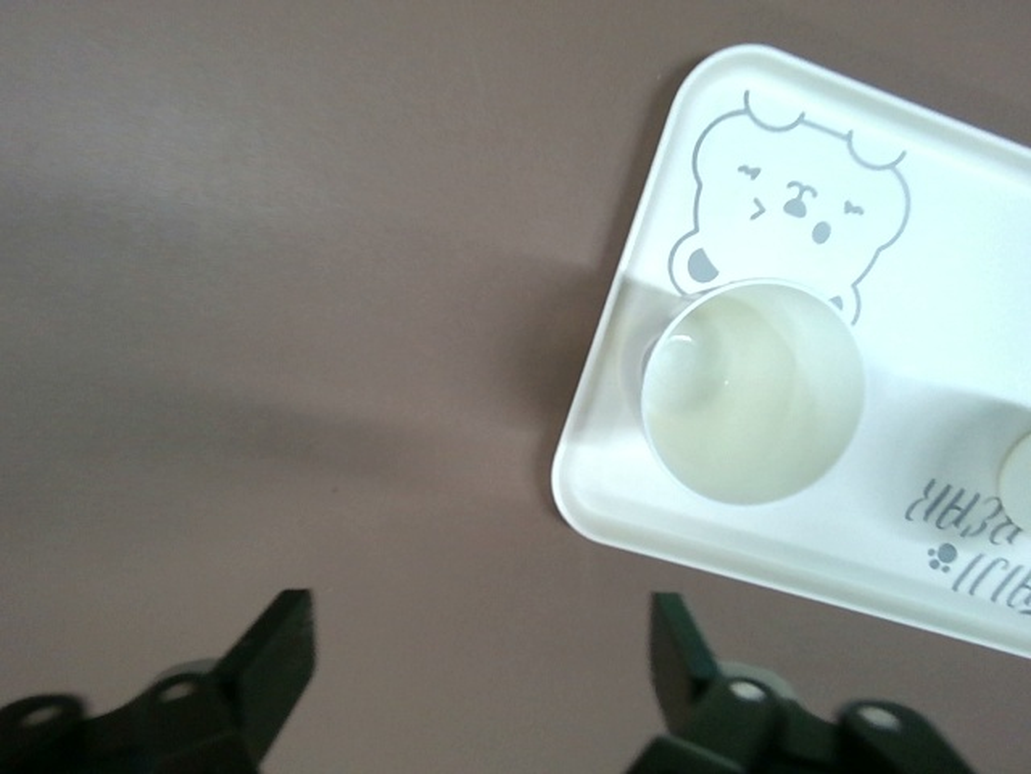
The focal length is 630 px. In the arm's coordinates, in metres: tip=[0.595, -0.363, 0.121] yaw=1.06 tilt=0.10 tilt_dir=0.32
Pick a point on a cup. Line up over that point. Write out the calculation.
Cup: at (753, 387)
Spot straight below the gripper: (477, 486)
Offset right in the image ~ 0.126 m
Offset up in the image ~ 0.043 m
Image right, in the arm's axes = (cos(yaw), sin(yaw)) = (cos(1.06), sin(1.06)) = (0.489, 0.872)
Image up, in the arm's axes = (-sin(yaw), cos(yaw)) = (-0.872, 0.489)
Move = offset right * image right + offset up * image up = 0.126 * (0.489, 0.872) + 0.043 * (-0.872, 0.489) = (0.024, 0.131) m
New position = tip + move = (0.595, -0.363) + (0.024, 0.131) = (0.619, -0.232) m
Distance to move = sqrt(0.024**2 + 0.131**2) = 0.133 m
Lined up before moving (within 0.02 m)? 0.133 >= 0.02, so no
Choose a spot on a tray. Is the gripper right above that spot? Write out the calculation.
Tray: at (796, 173)
Spot straight below the gripper: (477, 486)
Offset right in the image ~ 0.143 m
Offset up in the image ~ 0.136 m
Image right, in the arm's axes = (cos(yaw), sin(yaw)) = (cos(1.06), sin(1.06)) = (0.489, 0.872)
Image up, in the arm's axes = (-sin(yaw), cos(yaw)) = (-0.872, 0.489)
Move = offset right * image right + offset up * image up = 0.143 * (0.489, 0.872) + 0.136 * (-0.872, 0.489) = (-0.049, 0.191) m
New position = tip + move = (0.595, -0.363) + (-0.049, 0.191) = (0.546, -0.172) m
Distance to move = sqrt((-0.049)**2 + 0.191**2) = 0.197 m
Lined up (within 0.02 m)? 0.197 >= 0.02, so no
